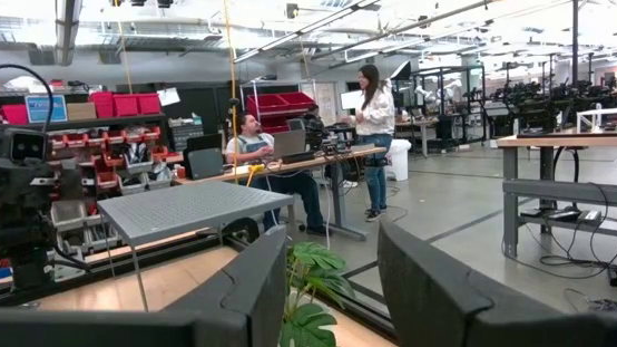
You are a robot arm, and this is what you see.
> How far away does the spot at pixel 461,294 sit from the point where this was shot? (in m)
Approximately 0.065 meters.
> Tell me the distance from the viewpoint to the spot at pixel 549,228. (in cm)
Approximately 286.7 centimeters.
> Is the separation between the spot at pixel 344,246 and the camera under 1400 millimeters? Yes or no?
No.
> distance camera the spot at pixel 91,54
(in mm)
Approximately 4176 millimeters.
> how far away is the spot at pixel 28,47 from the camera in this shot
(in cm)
Approximately 392.4 centimeters.
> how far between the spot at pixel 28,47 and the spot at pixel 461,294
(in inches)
Approximately 205.2 inches.
